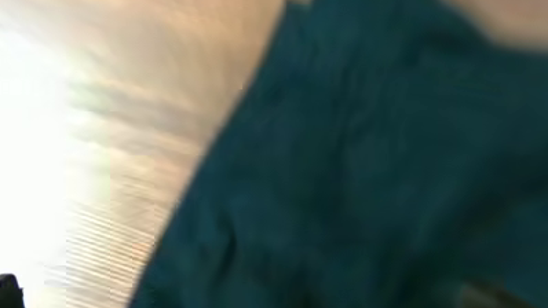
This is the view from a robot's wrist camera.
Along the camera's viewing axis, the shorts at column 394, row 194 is 0.241 meters out.
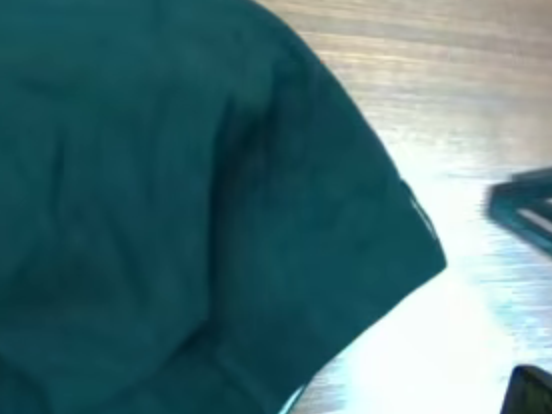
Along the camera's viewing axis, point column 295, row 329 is 0.347 meters out.
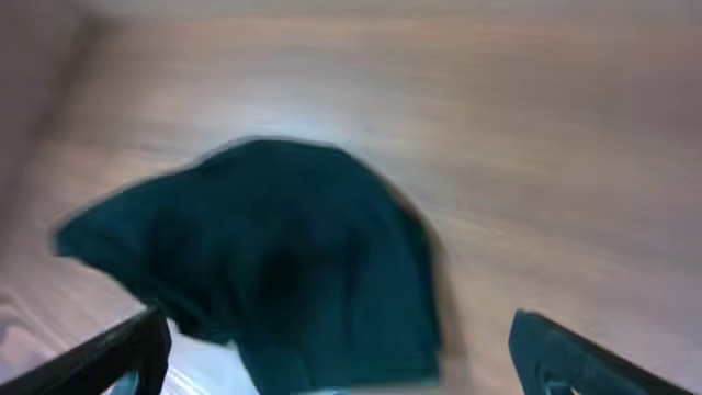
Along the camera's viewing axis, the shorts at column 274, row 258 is 0.380 meters out.
